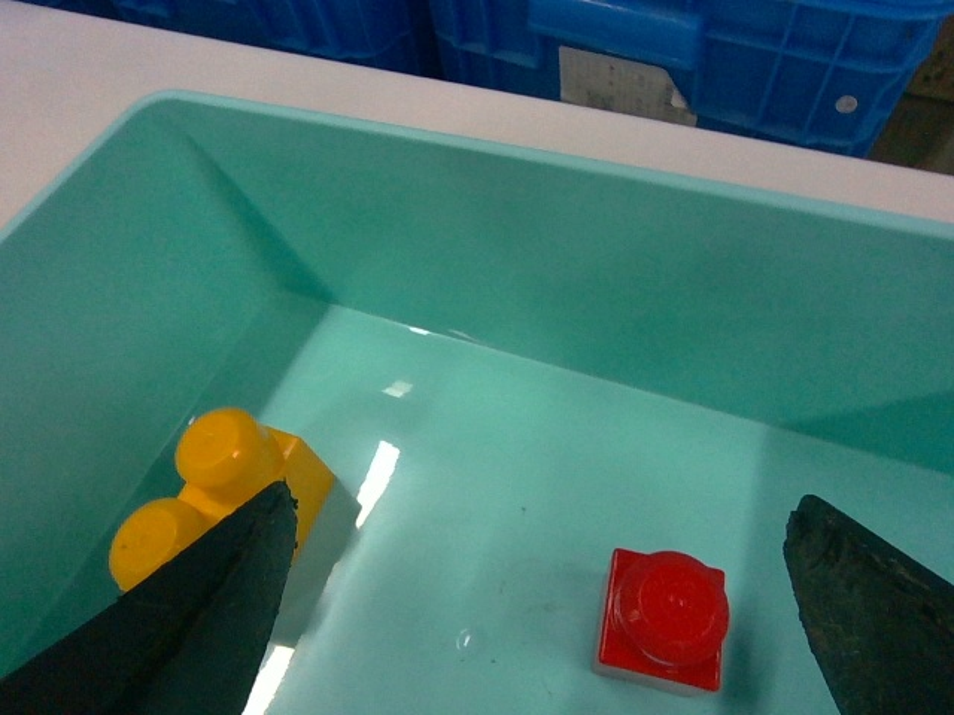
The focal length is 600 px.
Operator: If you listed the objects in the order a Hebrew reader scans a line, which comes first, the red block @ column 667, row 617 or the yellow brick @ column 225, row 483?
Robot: The red block
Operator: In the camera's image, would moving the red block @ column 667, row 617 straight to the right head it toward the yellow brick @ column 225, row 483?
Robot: No
